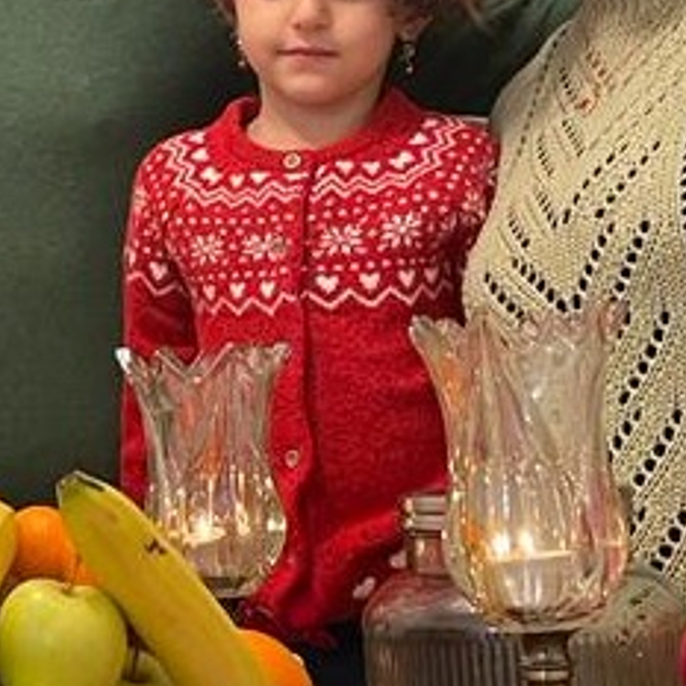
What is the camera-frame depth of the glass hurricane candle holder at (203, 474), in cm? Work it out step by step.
Opposite edges: (225, 348), (232, 603)
Real span across the line of sight ~ 15.6 cm
Span in the image = sqrt((232 - 225)**2 + (603 - 348)**2) = 255 px
Focal length ~ 2160 px
Depth = focal length * real span / span in the image = 2160 * 15.6 / 255 = 132.1 cm
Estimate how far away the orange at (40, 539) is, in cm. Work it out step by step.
Opposite edges: (45, 505), (45, 579)
Real span across the line of sight ~ 3.9 cm
Span in the image = 579 - 505 = 74 px
Depth = focal length * real span / span in the image = 2160 * 3.9 / 74 = 113.8 cm
